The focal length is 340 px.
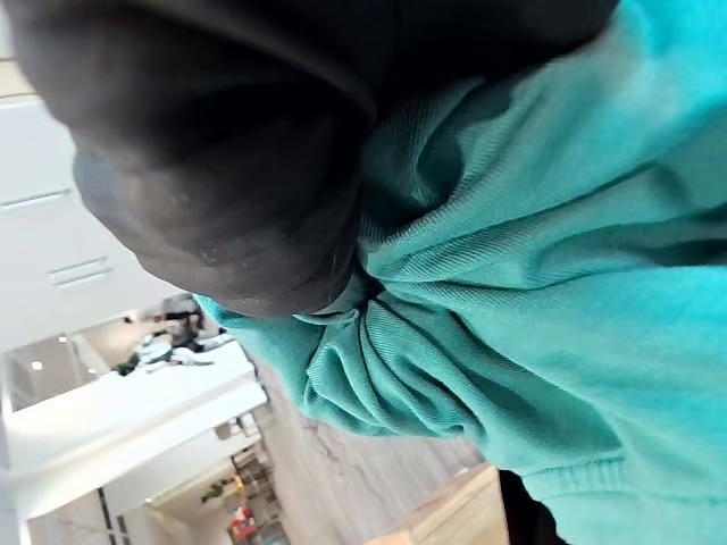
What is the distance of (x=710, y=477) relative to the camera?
73 mm

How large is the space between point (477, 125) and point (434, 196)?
0.58 inches

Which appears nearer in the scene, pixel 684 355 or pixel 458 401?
pixel 684 355

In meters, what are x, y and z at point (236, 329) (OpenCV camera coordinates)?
(-0.035, 0.013, 0.104)

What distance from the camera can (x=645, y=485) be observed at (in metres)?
0.085

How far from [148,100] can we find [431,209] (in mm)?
51

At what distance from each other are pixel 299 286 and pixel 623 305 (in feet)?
0.215

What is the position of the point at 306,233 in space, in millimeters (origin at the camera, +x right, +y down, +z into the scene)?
(-9, -10, 64)

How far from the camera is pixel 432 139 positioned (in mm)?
65

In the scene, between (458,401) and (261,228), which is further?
(458,401)

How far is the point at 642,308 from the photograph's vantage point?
6.6 cm

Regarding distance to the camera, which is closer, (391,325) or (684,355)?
(684,355)

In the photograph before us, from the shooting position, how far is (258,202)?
0.182 ft

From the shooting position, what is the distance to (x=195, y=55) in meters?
0.040

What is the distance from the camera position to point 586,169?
0.206 feet

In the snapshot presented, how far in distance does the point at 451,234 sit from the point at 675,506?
0.291 ft

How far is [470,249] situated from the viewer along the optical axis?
0.072m

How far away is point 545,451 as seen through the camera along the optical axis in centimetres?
9.4

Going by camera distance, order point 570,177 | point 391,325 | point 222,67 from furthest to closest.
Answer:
point 391,325, point 570,177, point 222,67

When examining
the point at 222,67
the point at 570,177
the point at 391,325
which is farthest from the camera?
the point at 391,325

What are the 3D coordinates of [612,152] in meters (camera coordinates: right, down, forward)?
(0.046, -0.024, 0.061)

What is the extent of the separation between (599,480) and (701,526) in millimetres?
22

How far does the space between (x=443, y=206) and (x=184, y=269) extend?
0.052 meters
